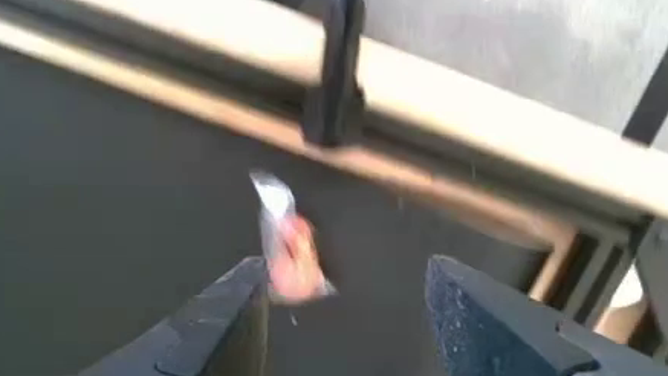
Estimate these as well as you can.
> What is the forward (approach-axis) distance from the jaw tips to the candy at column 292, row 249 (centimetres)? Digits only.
12.4
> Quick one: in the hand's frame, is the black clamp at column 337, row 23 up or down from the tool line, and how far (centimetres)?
4.9 up
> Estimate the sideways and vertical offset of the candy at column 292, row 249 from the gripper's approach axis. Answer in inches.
0.7 left, then 2.3 down
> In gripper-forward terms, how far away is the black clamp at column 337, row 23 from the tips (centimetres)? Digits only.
9.7
